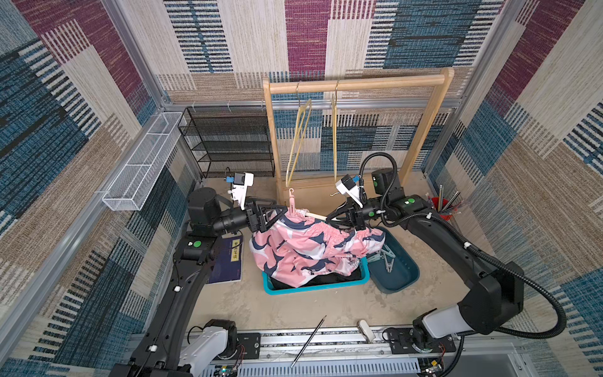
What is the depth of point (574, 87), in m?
0.57
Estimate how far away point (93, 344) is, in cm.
64.1
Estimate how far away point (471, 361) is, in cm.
72.1
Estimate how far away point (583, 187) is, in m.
0.56
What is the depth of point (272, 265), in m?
0.79
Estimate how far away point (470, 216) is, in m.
0.96
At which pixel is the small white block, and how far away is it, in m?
(364, 330), 0.753 m
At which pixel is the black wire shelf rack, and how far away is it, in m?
(226, 141), 1.116 m
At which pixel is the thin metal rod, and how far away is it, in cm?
(320, 325), 78.9 cm
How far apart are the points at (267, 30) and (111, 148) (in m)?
0.60
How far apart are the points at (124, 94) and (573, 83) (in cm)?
123.5
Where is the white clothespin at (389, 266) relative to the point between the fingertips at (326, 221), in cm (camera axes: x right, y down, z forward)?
25.6, 19.2, 20.2
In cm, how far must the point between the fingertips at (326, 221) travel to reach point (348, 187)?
12.3
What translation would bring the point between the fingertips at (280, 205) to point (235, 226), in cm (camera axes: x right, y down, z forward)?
-10.3, 4.7, -6.6
